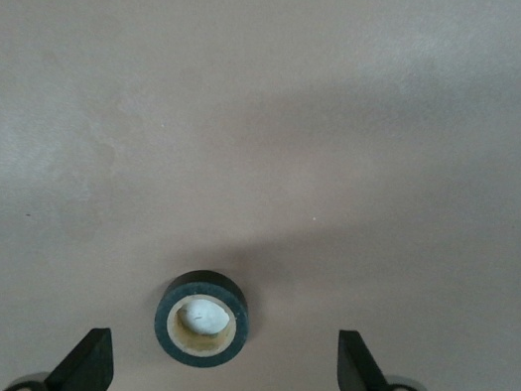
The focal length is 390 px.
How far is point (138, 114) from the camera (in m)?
0.208
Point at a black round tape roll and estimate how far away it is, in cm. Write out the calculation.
Location: (200, 325)
Edge pixels: (201, 270), (201, 366)
Apparent size = 366 − 270 = 96 px
Physical size ≈ 5.5 cm
Distance from the camera = focal length × physical size / apparent size = 390 × 5.5 / 96 = 22.3 cm
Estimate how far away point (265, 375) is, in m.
0.243
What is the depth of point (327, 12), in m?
0.199
